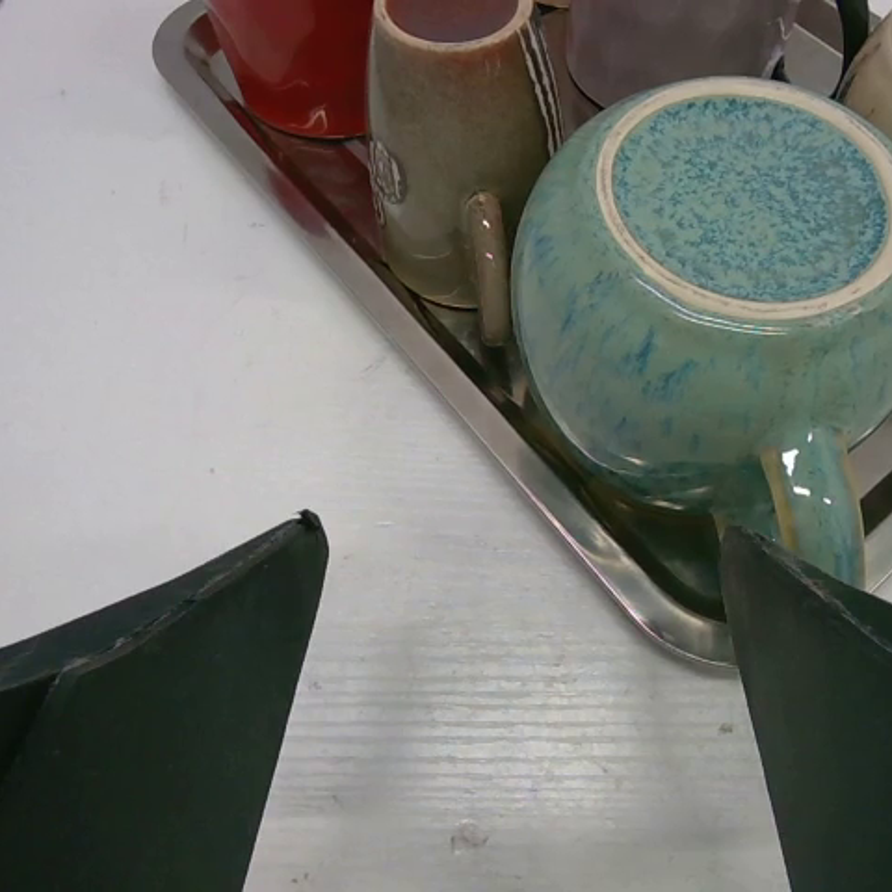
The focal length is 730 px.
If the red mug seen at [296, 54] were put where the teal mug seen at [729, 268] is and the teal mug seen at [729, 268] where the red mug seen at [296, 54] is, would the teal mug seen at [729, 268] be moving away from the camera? yes
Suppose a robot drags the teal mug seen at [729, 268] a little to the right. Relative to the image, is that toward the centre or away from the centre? away from the centre
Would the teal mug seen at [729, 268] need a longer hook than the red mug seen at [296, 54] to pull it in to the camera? no
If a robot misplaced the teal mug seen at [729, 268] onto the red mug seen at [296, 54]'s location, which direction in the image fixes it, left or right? right
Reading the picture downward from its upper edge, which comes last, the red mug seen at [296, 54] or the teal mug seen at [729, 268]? the teal mug
